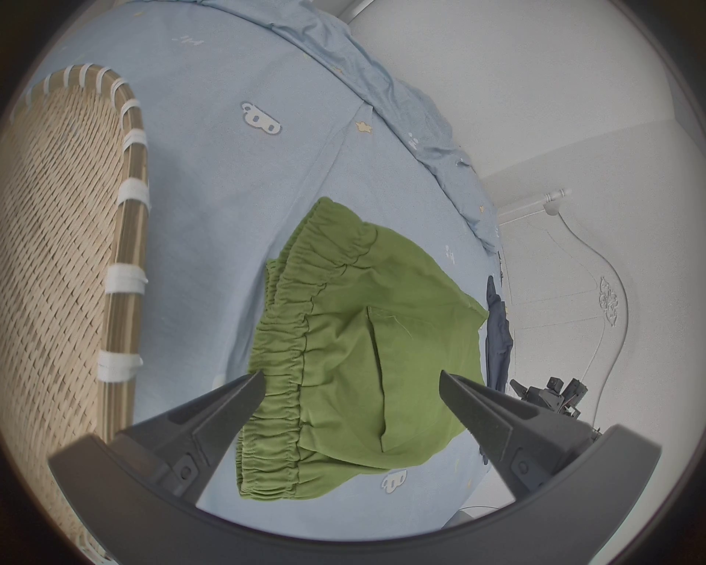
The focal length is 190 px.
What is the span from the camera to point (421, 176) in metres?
0.387

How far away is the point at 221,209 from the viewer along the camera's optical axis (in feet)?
0.386

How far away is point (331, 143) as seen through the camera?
0.688ft

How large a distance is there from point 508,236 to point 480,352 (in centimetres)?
93.4

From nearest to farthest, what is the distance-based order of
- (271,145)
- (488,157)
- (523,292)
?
(271,145) < (523,292) < (488,157)

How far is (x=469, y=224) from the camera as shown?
1.956 feet

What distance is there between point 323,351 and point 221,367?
0.067 metres

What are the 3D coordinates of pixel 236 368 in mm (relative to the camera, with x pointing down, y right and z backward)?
(55, -75, -106)

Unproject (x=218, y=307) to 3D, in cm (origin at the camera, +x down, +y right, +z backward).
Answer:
(1.6, -8.6, -10.7)

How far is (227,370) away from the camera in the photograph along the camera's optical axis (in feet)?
0.332

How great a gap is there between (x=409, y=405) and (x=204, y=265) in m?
0.192

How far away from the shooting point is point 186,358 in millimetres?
87

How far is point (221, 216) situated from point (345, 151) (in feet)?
0.618

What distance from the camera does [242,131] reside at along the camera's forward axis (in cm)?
13.5

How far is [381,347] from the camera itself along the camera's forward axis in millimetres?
150

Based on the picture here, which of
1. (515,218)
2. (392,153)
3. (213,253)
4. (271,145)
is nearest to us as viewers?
(213,253)

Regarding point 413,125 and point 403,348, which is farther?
point 413,125

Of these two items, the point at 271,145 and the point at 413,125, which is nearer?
the point at 271,145

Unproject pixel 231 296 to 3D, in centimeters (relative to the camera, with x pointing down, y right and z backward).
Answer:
(0.9, -8.0, -11.4)

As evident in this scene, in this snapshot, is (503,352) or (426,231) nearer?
(426,231)

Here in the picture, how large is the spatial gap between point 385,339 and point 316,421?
0.289 ft

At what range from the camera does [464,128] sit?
3.324ft

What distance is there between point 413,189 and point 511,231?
1.083 meters
